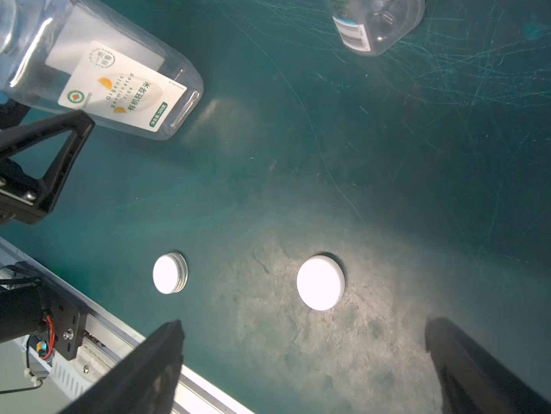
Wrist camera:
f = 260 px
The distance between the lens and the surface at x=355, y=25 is 0.17 metres.
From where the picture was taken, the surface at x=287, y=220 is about 0.24 metres away.
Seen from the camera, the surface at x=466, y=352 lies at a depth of 0.08 metres.
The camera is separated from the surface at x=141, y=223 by 0.34 metres.
